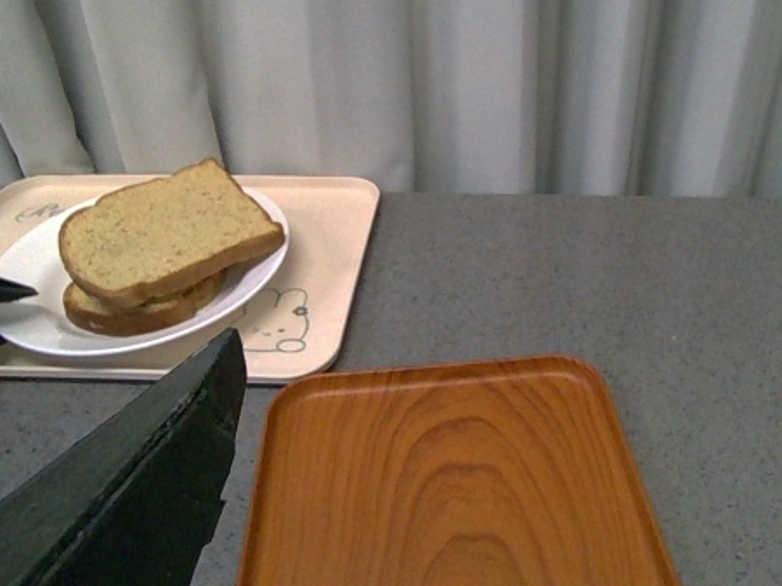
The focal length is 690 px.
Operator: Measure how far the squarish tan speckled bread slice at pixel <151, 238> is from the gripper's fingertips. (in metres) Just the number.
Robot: 0.448
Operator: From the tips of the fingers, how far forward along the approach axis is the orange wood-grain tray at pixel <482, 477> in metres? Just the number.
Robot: 0.187
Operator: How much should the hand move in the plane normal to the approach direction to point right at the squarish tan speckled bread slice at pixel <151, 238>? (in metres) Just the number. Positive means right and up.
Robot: -0.226, -0.204
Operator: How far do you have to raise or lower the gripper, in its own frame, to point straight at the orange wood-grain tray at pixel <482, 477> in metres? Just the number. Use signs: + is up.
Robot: -0.275
